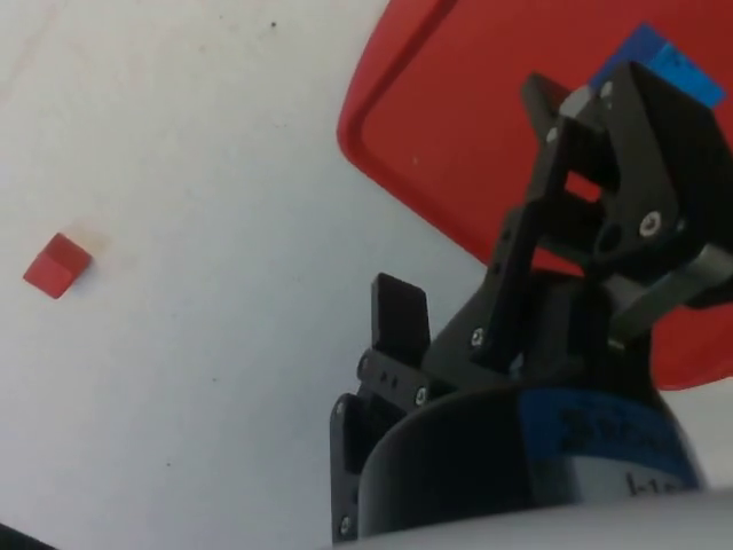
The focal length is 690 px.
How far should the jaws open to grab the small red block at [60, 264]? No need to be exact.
roughly 4cm

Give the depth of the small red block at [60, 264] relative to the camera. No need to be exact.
roughly 49cm

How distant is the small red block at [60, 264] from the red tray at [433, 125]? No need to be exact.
roughly 28cm

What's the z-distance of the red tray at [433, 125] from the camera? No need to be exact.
roughly 46cm

